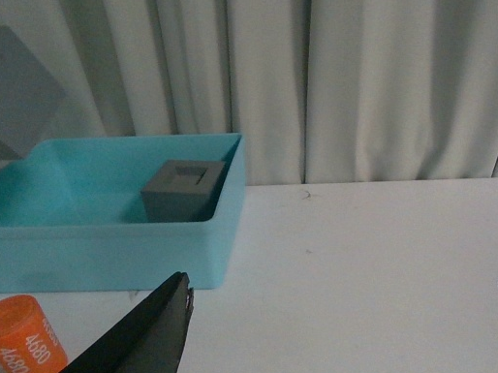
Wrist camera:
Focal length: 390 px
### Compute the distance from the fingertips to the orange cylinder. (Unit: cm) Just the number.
34.3

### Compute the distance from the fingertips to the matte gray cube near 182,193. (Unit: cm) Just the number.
41.0

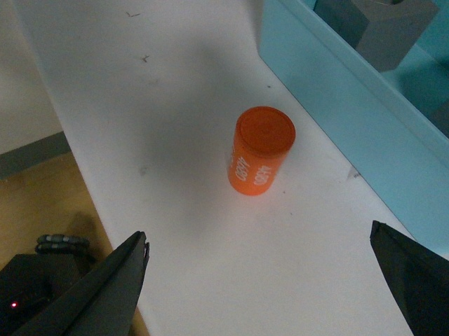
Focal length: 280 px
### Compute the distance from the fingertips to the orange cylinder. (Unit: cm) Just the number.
11.9

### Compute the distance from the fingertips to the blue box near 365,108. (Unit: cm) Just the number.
19.0

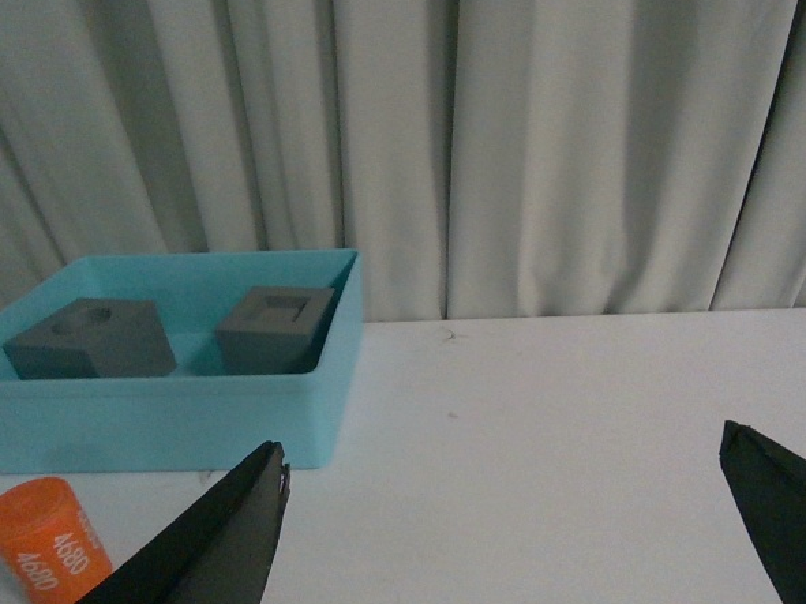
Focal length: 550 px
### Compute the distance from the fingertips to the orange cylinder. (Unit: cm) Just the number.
34.4

